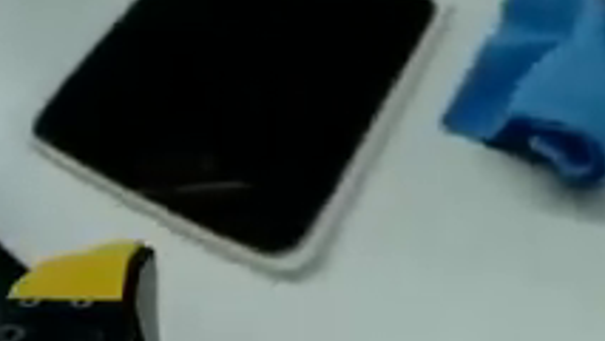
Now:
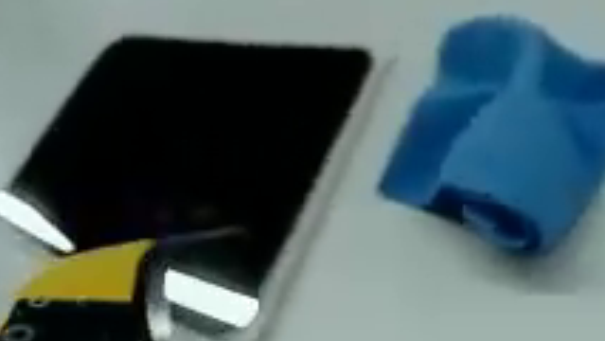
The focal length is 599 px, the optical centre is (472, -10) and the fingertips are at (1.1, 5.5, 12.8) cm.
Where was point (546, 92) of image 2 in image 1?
out of view
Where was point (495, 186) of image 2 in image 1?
[566, 116]
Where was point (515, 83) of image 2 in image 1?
[577, 35]
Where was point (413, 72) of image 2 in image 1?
[474, 21]
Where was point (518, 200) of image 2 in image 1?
[588, 129]
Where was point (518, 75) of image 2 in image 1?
[580, 27]
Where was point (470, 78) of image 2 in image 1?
[532, 27]
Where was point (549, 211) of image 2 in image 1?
out of view
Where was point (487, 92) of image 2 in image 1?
[549, 41]
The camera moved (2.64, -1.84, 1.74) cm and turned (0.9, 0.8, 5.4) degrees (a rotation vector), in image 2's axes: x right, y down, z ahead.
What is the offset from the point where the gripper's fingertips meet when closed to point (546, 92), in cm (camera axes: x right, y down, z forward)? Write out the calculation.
Match in image 1: out of view, so can't triangulate
Depth by eye ~ 23.1 cm
Right of the camera = (x - centre x) * depth / focal length = (546 - 472) * 23.1 / 599 = 2.9 cm
Down from the camera = (y - centre y) * depth / focal length = (92 - (-10)) * 23.1 / 599 = 3.9 cm
Offset = (right, down, depth) - fingertips = (2.9, 3.9, 23.1) - (1.1, 5.5, 12.8) = (1.8, -1.6, 10.3) cm
Would the fingertips close on that exact spot? no
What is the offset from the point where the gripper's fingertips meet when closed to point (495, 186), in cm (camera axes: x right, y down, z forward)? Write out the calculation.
Match in image 1: (566, 116)
Lens distortion: small
With the camera's turn undone = (566, 116) rotated by (-0.9, -0.8, -5.4) degrees = (570, 117)
Shift in x = 570 - 495 = 75 px
Pixels from centre = 570 - 472 = 98 px
Depth = (focal length * move right - pixels from centre * move ahead) / shift = (599 * 2.64 - 98 * 1.74) / 75 = (1581.36 - 170.52) / 75 = 1410.84 / 75 = 18.8 cm
Right of the camera ~ 0.8 cm
Down from the camera ~ 6.4 cm
Offset = (right, down, depth) - fingertips = (0.8, 6.4, 18.8) - (1.1, 5.5, 12.8) = (-0.3, 0.9, 6.0) cm
Would the fingertips close on that exact spot? no
